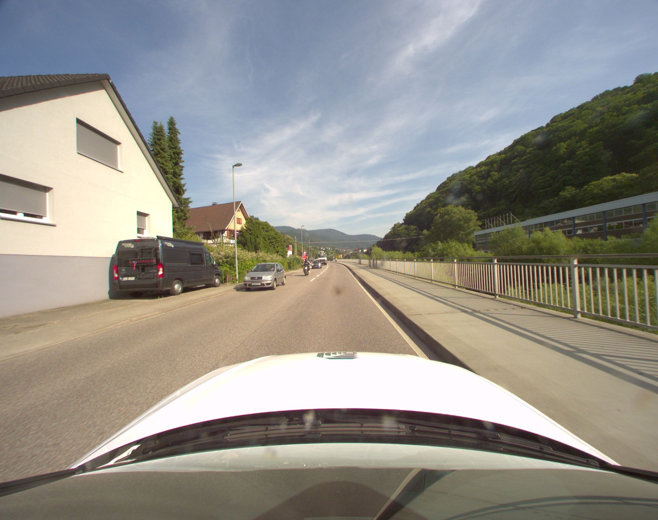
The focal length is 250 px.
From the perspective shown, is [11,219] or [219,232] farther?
[219,232]

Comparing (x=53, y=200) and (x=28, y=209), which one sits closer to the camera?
(x=28, y=209)

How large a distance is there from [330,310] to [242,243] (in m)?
35.2

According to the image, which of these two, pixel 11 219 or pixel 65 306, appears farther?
pixel 65 306

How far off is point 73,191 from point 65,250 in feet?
7.09

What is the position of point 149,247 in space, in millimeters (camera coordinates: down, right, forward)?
(-442, -7442, 9942)

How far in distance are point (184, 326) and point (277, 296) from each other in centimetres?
488

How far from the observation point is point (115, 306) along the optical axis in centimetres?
870

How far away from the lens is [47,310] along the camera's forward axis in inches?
316

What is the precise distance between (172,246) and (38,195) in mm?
4084

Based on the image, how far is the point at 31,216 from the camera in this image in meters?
8.16

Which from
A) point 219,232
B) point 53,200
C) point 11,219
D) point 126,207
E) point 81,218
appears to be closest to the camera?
point 11,219

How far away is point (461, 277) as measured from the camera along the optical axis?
9.09 m

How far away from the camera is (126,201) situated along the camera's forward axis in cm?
1129

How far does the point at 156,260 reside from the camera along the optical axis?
996 centimetres

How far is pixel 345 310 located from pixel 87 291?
9.96 meters

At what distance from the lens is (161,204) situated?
13.7 m

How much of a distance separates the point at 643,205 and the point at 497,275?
61.2m

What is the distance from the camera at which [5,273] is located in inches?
278

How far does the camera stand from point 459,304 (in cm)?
652

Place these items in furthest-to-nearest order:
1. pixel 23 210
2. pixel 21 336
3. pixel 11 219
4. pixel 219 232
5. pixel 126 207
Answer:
pixel 219 232 > pixel 126 207 > pixel 23 210 > pixel 11 219 > pixel 21 336

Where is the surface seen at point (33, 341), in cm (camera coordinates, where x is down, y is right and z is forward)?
(163, -598, 491)

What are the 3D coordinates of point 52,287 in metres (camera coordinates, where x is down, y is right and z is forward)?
(0.95, -9.40, 8.24)
